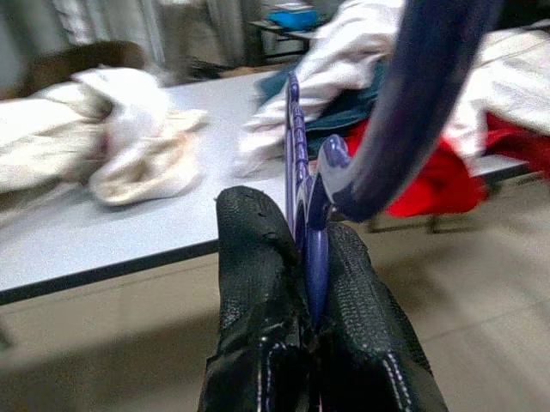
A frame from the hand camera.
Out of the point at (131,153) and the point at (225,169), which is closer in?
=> the point at (131,153)
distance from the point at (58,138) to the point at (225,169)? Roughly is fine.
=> roughly 22 centimetres
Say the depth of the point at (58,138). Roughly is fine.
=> roughly 43 centimetres
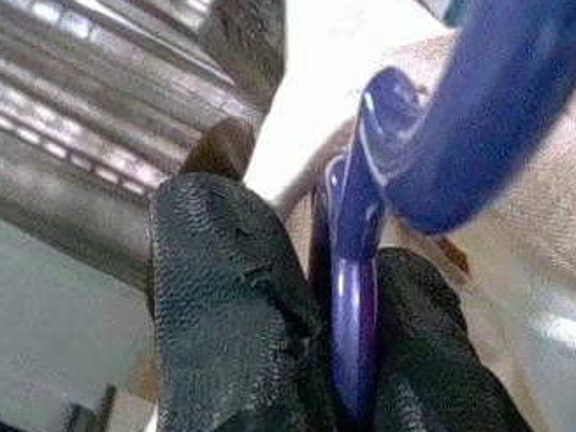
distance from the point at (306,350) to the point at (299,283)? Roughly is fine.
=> roughly 1 centimetre
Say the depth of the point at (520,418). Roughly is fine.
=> roughly 7 centimetres
